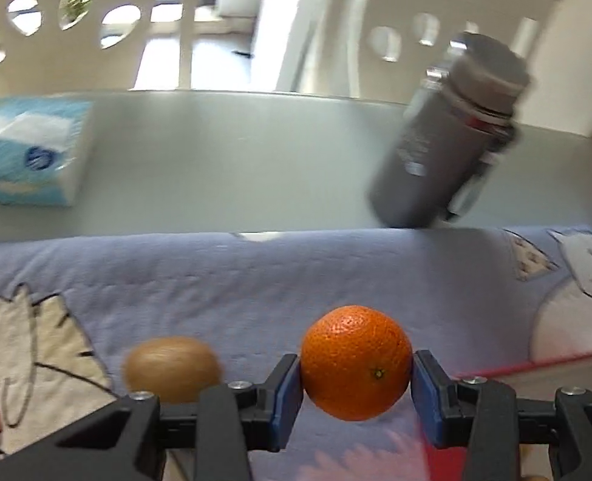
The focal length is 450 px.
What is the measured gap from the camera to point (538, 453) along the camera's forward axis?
0.311 m

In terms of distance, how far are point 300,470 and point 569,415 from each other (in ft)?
0.811

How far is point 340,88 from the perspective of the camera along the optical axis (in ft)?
1.914

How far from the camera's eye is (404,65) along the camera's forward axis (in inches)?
23.30

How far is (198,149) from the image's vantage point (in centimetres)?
43.7

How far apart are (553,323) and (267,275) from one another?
0.274 m

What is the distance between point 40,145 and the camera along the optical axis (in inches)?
13.19

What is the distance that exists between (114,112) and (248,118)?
5.72 inches

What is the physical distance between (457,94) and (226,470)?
0.308 meters

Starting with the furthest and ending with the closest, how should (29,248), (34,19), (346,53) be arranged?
1. (346,53)
2. (34,19)
3. (29,248)

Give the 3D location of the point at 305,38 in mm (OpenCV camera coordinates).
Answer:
(11, -517, 1081)

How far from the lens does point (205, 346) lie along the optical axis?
283 millimetres

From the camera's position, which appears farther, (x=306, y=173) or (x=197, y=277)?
(x=306, y=173)

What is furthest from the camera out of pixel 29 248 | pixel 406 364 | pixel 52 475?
pixel 29 248

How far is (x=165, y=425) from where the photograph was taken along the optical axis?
0.308ft

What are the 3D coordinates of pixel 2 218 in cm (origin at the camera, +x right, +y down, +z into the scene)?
(-27.2, -2.3, 35.3)

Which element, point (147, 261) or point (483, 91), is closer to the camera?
point (483, 91)

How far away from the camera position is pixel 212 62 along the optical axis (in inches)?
64.38

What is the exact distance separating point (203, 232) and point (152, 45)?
29.1 centimetres

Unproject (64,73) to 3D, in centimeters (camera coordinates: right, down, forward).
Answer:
(-29.2, -20.5, 48.2)

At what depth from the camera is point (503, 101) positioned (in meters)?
0.297

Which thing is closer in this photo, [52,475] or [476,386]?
[52,475]

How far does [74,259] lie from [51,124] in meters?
0.125
